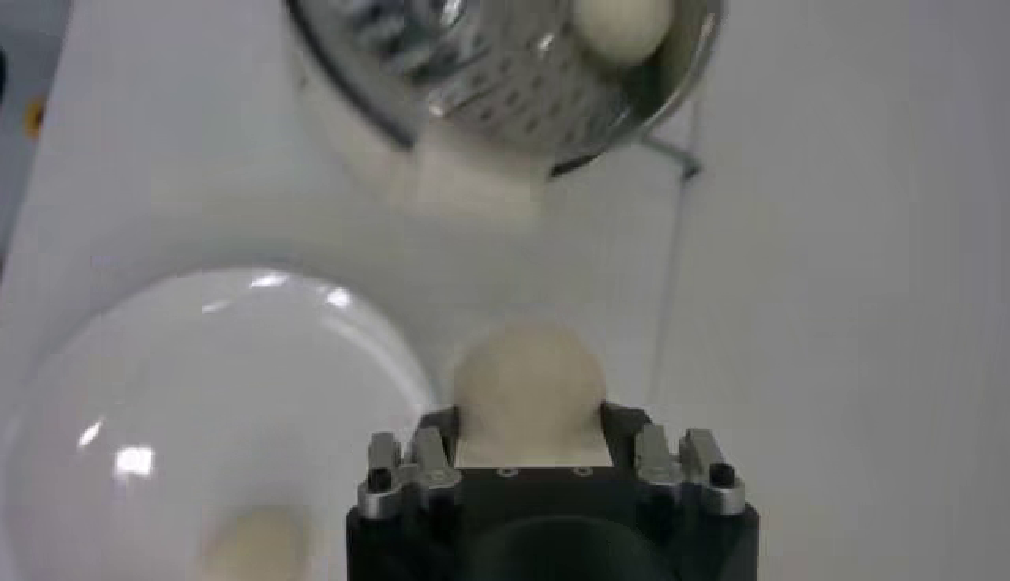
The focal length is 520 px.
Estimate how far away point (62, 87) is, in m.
0.388
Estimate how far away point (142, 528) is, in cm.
40.1
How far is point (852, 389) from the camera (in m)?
0.708
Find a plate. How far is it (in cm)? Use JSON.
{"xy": [209, 406], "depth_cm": 41.9}
